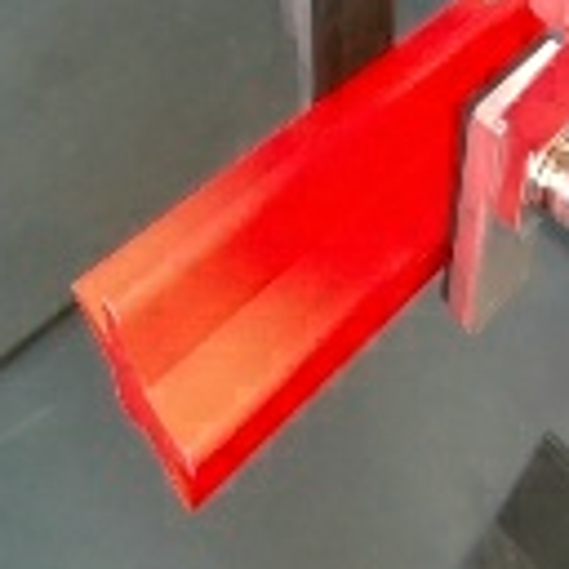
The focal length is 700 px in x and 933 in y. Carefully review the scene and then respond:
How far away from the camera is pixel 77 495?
0.33m

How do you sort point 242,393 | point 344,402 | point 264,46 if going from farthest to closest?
point 264,46 > point 344,402 > point 242,393

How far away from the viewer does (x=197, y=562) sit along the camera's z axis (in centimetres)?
30.9

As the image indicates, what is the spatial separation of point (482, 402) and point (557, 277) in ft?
0.27

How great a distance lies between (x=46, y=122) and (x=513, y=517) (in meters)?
0.26

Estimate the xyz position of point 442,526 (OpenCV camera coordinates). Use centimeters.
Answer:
(7.4, 8.5, 31.5)

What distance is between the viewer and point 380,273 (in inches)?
4.85

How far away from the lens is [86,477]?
12.97 inches

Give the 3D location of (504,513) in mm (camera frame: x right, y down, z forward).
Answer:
(101, 79, 307)

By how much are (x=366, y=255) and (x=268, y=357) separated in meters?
0.02

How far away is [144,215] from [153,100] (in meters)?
0.05

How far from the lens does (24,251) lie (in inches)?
13.97

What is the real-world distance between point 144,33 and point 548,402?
10.04 inches

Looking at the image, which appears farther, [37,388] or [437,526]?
[37,388]

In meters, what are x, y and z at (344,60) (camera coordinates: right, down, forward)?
(0.012, -0.034, 0.143)

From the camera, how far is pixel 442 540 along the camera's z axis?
12.31 inches

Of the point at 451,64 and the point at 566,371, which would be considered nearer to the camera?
the point at 451,64

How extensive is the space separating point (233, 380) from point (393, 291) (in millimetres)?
33

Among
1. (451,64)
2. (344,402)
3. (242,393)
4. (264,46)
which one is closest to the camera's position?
(242,393)

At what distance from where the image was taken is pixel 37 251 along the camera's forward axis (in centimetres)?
35.8

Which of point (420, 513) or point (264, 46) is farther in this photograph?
point (264, 46)

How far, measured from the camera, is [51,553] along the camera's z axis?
312 mm

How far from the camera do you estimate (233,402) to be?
4.32 inches
